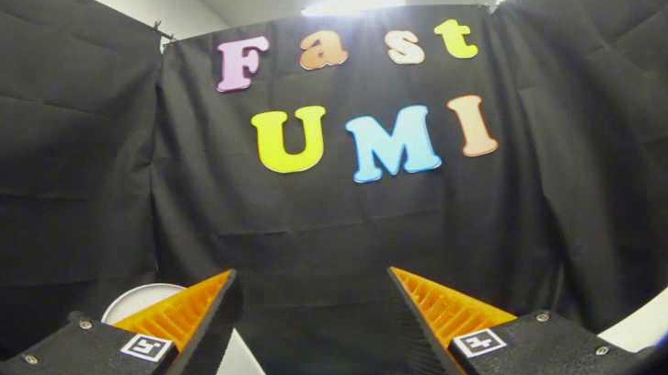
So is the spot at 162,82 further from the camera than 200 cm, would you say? No
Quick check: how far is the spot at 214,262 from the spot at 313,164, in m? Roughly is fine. ~0.65 m
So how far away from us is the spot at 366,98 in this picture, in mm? About 1326 mm from the camera.
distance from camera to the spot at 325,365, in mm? About 1121 mm from the camera.
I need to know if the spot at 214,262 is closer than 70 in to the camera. Yes
